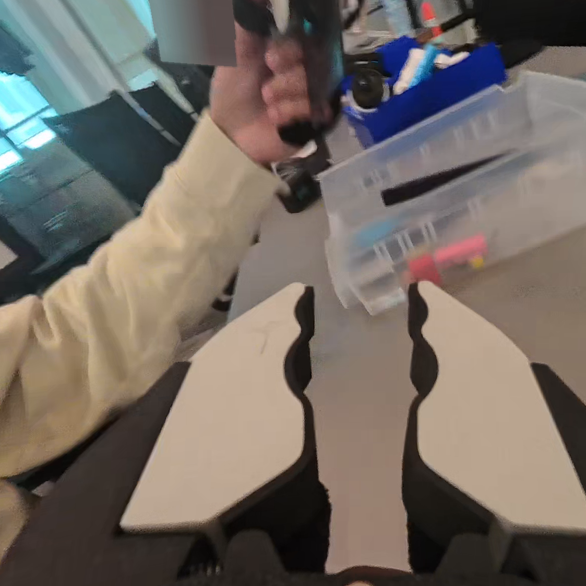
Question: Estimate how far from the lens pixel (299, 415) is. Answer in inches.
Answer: 3.1

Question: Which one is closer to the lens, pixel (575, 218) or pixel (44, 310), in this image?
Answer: pixel (575, 218)

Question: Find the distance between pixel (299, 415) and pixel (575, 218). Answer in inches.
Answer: 15.9

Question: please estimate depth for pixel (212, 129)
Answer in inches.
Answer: 14.8

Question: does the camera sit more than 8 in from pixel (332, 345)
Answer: Yes.

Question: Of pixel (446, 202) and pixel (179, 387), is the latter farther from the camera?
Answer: No.

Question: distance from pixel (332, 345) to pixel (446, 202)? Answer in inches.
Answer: 7.1

